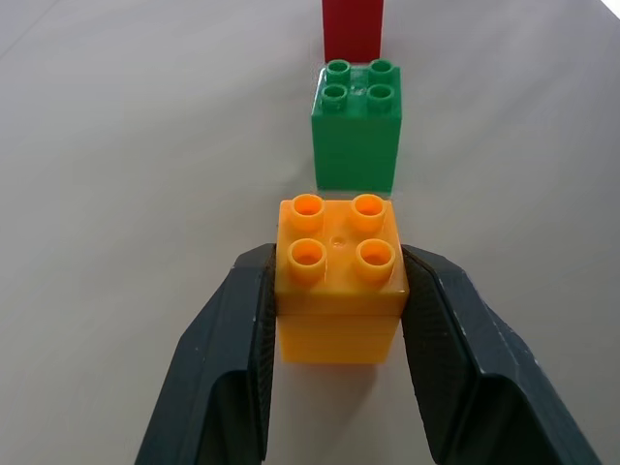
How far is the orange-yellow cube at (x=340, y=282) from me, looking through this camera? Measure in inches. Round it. about 3 inches
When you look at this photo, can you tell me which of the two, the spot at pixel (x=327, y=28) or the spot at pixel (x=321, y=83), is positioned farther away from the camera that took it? the spot at pixel (x=327, y=28)
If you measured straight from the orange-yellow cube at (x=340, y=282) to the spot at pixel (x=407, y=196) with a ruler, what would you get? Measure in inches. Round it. about 3 inches
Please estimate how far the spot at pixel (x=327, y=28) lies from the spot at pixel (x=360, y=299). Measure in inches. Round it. about 7 inches
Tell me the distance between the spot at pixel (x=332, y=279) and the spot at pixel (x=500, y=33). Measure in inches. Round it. about 9 inches
